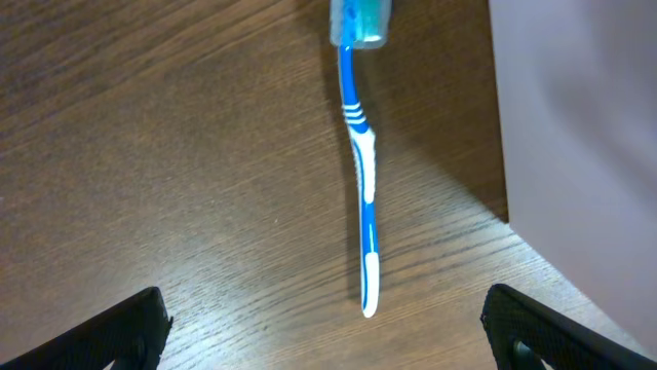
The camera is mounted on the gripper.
Of the spot at (61, 102) and the spot at (150, 263), the one with the larger depth is the spot at (150, 263).
A string stretched from the spot at (65, 302) to the spot at (150, 263) would measure 0.061 m.
From the look of it, the spot at (210, 182) is 0.175 m from the camera.
The additional distance from the camera to the spot at (65, 302), beyond the spot at (238, 71), is 0.043 m.
Along the camera's viewing axis, the spot at (517, 126) is 0.155 m out.
